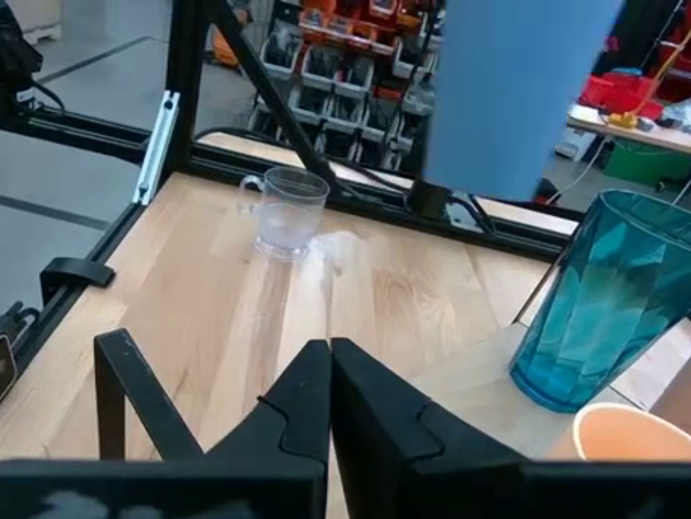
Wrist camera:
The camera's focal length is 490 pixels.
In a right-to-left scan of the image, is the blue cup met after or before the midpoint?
Before.

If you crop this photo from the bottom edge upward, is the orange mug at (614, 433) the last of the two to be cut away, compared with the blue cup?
No.

